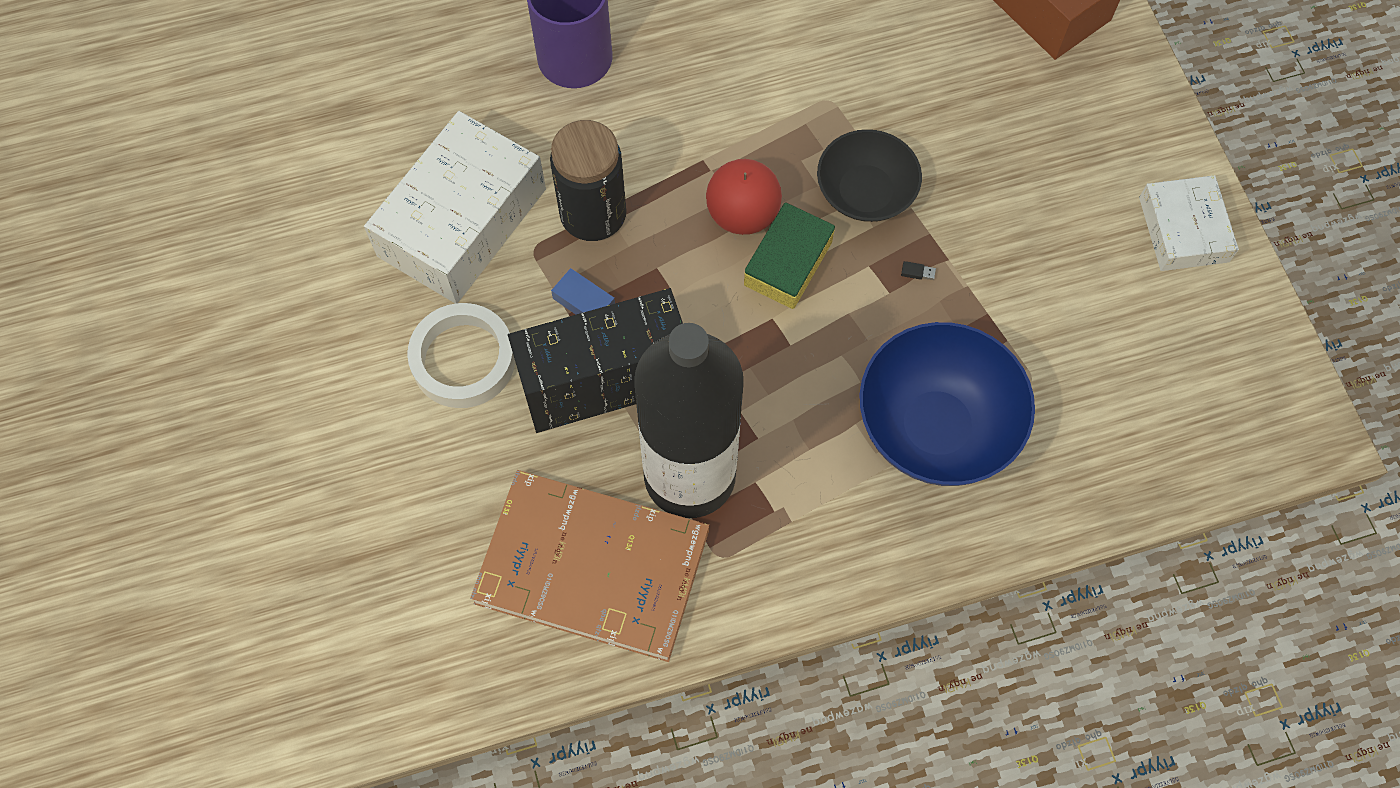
Q1. So how far away from us is the bowl at (x=947, y=404) in this picture? (Unit: feet)
A1. 4.6 ft

Q2. Work out how far the jar at (x=588, y=180) is from the camera's viewpoint. (Unit: feet)
A2. 4.4 ft

Q3. What's the depth to the surface at (x=580, y=91)? (Unit: feet)
A3. 5.0 ft

